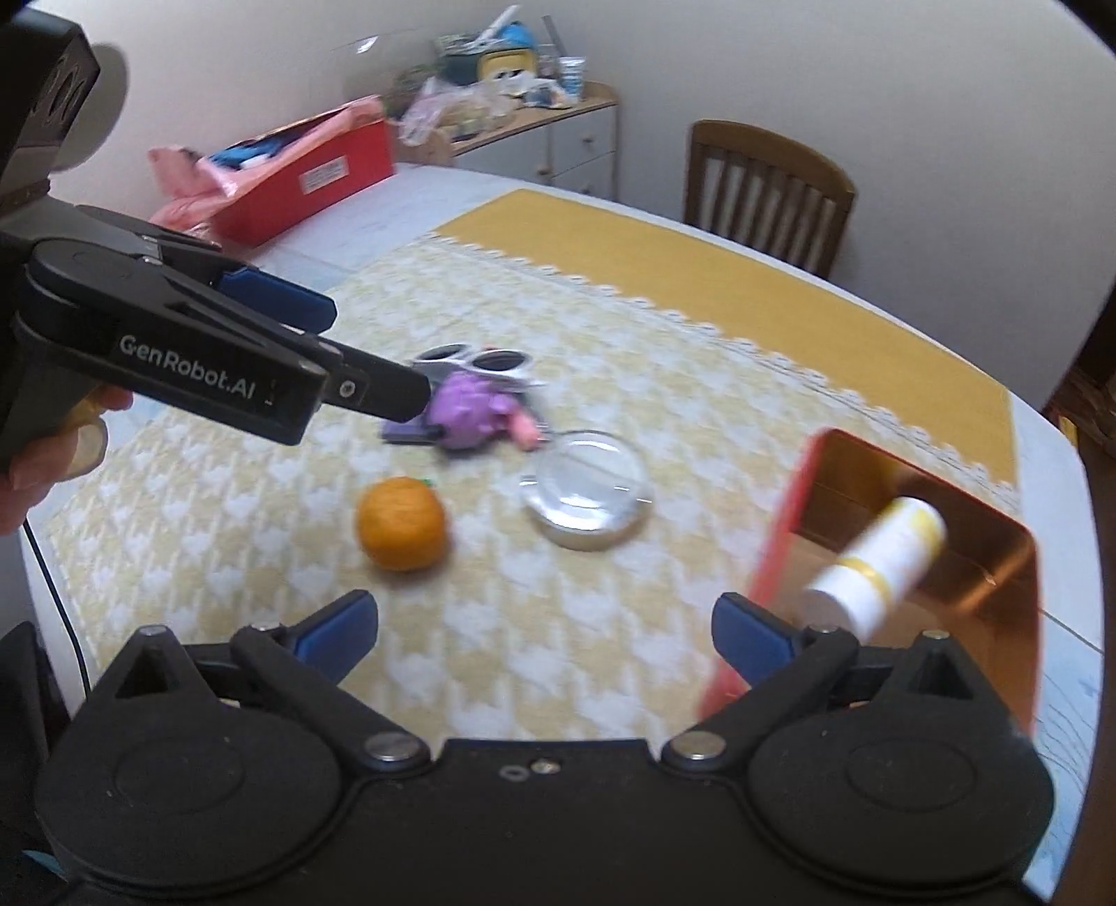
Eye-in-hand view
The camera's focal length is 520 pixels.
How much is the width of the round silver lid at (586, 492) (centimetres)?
7.4 centimetres.

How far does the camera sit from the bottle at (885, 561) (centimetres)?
22.7 centimetres.

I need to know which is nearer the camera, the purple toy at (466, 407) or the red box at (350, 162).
The purple toy.

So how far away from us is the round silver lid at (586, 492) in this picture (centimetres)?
29.3 centimetres.

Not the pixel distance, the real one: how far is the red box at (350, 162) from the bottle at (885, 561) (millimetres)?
812 millimetres.

